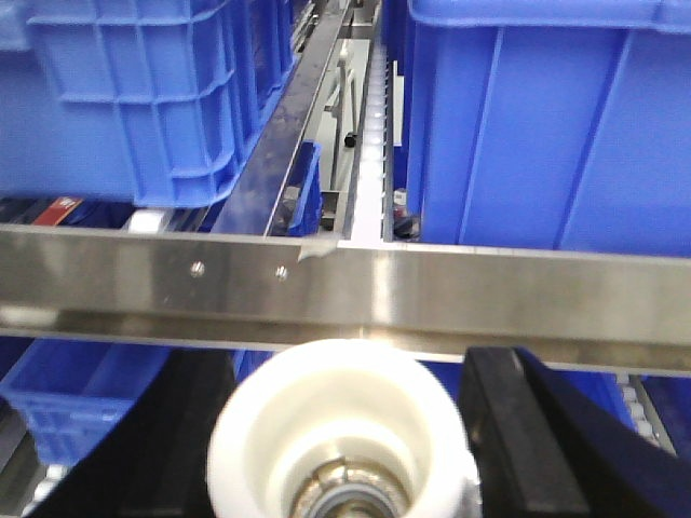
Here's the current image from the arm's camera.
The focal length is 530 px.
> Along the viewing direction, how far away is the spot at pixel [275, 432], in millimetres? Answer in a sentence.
It's about 97 mm away.
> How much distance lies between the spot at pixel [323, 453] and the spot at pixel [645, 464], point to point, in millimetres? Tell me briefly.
Straight line: 58 mm.
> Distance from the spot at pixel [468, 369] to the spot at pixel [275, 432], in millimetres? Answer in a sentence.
I'd say 38 mm.
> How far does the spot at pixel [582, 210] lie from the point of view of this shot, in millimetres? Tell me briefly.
Approximately 324 mm.
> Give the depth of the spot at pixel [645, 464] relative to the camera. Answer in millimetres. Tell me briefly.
Maybe 70 mm.
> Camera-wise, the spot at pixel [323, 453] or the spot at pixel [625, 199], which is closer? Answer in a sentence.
The spot at pixel [323, 453] is closer.
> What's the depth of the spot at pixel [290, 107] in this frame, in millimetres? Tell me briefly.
Estimated at 533 mm.
